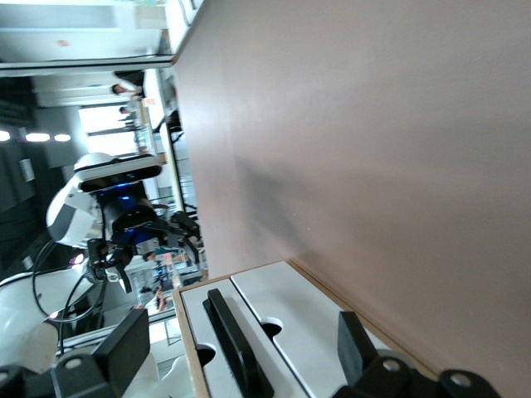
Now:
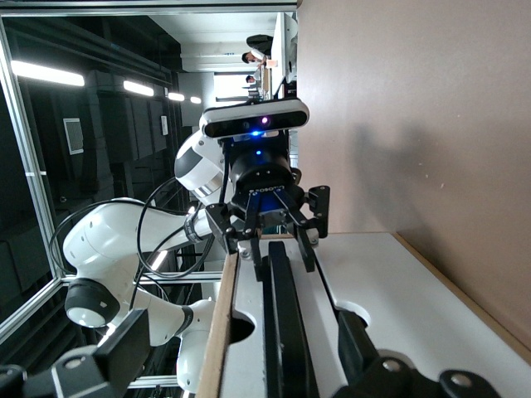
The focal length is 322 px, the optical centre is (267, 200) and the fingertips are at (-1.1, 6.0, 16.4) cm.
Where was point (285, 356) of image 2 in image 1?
[244, 357]
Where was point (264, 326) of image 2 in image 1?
[221, 348]
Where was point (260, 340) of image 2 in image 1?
[222, 356]
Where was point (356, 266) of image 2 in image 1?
[267, 291]
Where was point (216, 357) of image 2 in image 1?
[199, 375]
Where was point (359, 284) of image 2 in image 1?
[271, 304]
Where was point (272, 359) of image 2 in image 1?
[235, 363]
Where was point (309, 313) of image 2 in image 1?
[247, 332]
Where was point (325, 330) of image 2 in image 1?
[260, 340]
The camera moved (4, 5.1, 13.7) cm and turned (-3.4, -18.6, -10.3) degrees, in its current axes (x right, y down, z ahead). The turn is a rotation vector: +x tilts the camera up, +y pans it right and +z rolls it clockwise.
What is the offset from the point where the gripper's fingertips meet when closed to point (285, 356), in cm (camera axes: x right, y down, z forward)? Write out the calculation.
Same point in image 1: (244, 357)
Lens distortion: small
With the camera's turn undone = (244, 357) rotated by (3.4, 18.6, 10.3) degrees = (323, 339)
Shift in x = 323 - 285 = 38 px
Pixels from centre = 323 - 267 = 56 px
Depth = (focal length * move right - pixels from centre * move ahead) / shift = (322 * 4 - 56 * 13.7) / 38 = (1288 - 767.2) / 38 = 520.8 / 38 = 13.7 cm
Right of the camera = (x - centre x) * depth / focal length = (285 - 267) * 13.7 / 322 = 0.8 cm
Down from the camera = (y - centre y) * depth / focal length = (356 - 200) * 13.7 / 322 = 6.6 cm
From the fingertips = (right, down, depth) - fingertips = (0.8, 6.6, 13.7) - (-1.1, 6.0, 16.4) = (1.9, 0.6, -2.7) cm
Is that point where the fingertips would close? maybe
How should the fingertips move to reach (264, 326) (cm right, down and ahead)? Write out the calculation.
Same point in image 1: (221, 348)
Lens distortion: small
With the camera's turn undone = (221, 348) rotated by (3.4, 18.6, 10.3) degrees = (302, 324)
Shift in x = 302 - 264 = 38 px
Pixels from centre = 302 - 267 = 35 px
Depth = (focal length * move right - pixels from centre * move ahead) / shift = (322 * 4 - 35 * 13.7) / 38 = (1288 - 479.5) / 38 = 808.5 / 38 = 21.3 cm
Right of the camera = (x - centre x) * depth / focal length = (264 - 267) * 21.3 / 322 = -0.2 cm
Down from the camera = (y - centre y) * depth / focal length = (326 - 200) * 21.3 / 322 = 8.3 cm
From the fingertips = (right, down, depth) - fingertips = (-0.2, 8.3, 21.3) - (-1.1, 6.0, 16.4) = (0.9, 2.3, 4.9) cm
Is that point where the fingertips would close? no
